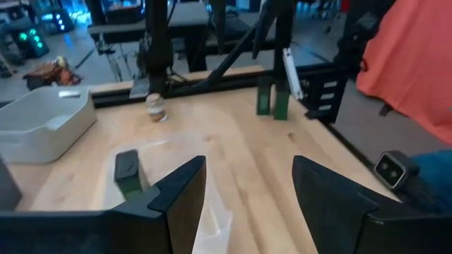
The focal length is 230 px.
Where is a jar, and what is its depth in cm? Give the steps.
Position in the image: (154, 99)
Endpoints: (152, 93), (158, 121)
Span in pixels = √((158 − 152)² + (121 − 93)²) = 29 px
Real span ≈ 6.9 cm
Distance = focal length × real span / span in pixels = 230 × 6.9 / 29 = 54.7 cm
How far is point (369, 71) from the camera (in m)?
2.283
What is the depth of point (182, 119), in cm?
56.2
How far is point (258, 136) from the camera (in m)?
0.493
